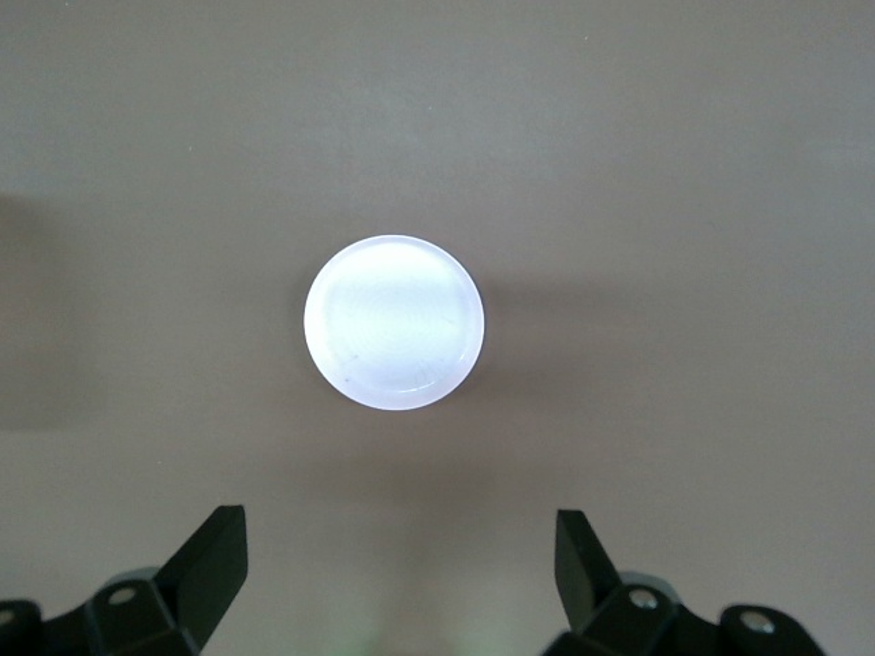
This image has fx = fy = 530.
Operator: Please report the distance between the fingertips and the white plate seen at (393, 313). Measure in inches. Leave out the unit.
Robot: 16
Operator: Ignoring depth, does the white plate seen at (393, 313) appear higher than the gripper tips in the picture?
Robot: yes
